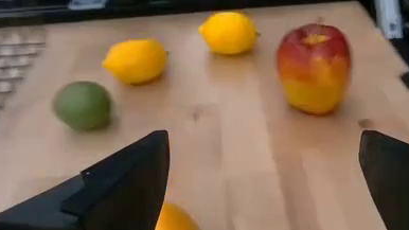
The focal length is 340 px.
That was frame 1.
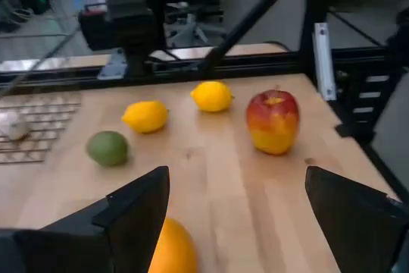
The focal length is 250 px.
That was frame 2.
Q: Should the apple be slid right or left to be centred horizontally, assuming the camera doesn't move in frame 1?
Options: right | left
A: left
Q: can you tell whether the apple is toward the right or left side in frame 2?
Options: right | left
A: right
